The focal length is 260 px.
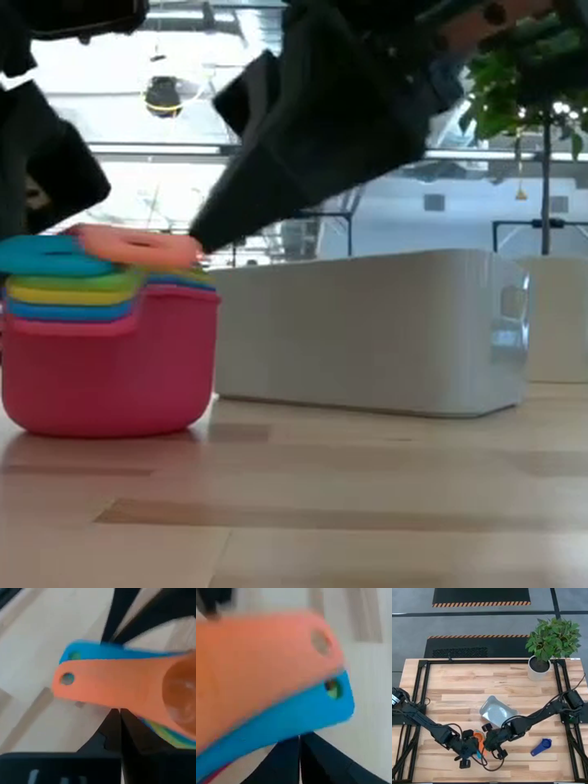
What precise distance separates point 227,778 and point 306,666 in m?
0.082

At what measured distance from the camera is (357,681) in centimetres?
18.2

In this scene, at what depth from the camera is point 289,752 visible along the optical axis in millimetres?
81

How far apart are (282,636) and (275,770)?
0.176 feet

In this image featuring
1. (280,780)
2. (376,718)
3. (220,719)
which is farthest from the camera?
(376,718)

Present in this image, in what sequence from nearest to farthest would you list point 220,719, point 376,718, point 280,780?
point 280,780, point 220,719, point 376,718

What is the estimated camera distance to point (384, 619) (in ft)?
0.662

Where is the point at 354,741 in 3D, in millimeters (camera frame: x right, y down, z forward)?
(38, 36, 171)

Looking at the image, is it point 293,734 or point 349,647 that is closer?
point 293,734

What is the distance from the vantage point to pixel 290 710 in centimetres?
10.1

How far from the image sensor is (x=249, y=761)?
14.9 centimetres

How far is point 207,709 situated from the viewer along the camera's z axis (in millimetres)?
84

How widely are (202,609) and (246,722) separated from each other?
0.139ft

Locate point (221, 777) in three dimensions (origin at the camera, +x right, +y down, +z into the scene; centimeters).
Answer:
(-4.1, 5.1, 14.2)

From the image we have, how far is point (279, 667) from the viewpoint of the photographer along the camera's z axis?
9.8 centimetres

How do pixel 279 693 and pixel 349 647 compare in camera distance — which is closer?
pixel 279 693

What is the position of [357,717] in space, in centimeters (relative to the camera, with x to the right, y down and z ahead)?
(4.1, 2.0, 17.6)

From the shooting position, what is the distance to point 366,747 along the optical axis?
17.2cm

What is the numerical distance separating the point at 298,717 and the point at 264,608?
99 millimetres

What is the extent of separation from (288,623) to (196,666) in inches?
1.61

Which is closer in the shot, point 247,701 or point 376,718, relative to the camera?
point 247,701

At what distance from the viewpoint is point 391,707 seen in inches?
7.29

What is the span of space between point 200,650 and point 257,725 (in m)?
0.033
